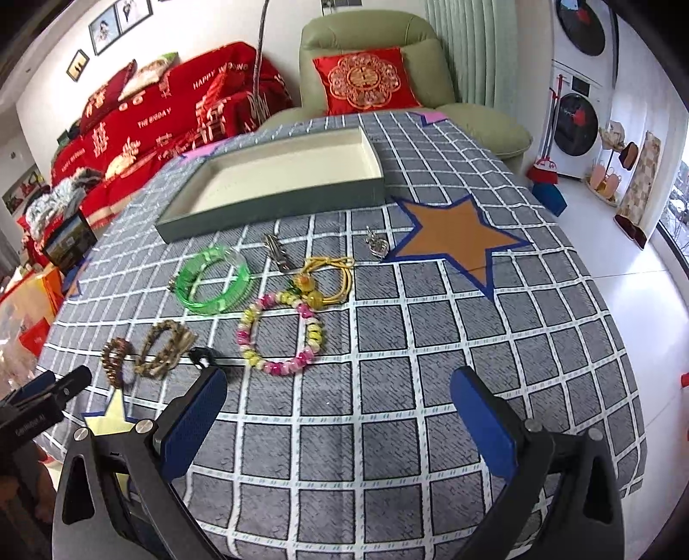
Between the spot at pixel column 212, row 95 and the spot at pixel column 454, row 300, the one that lies farther from the camera is the spot at pixel column 212, row 95.
The vector from the spot at pixel column 476, row 411 to the spot at pixel column 454, row 300 has a length of 5 inches.
distance from the spot at pixel column 236, row 471 to the spot at pixel column 290, row 127 is roughly 26 inches
From the look of it, the spot at pixel column 251, row 237 is 11 inches from the camera.
Seen from the camera, the spot at pixel column 290, row 127 lies at a depth of 21 inches.
A straight line from the spot at pixel column 251, row 237 to the spot at pixel column 212, row 95 would be 45 inches long.
